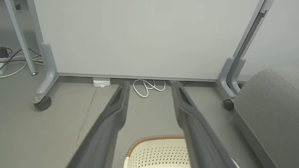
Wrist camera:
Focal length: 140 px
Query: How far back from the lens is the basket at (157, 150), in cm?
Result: Around 45.9 cm.
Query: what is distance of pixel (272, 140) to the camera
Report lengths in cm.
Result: Close to 44.6 cm.
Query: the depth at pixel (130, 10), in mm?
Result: Pixel (130, 10) sits about 587 mm away.
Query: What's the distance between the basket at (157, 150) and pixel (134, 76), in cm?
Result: Looks like 43.8 cm.
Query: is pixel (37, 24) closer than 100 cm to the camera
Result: Yep
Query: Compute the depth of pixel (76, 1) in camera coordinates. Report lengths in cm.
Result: It's roughly 54.8 cm from the lens.
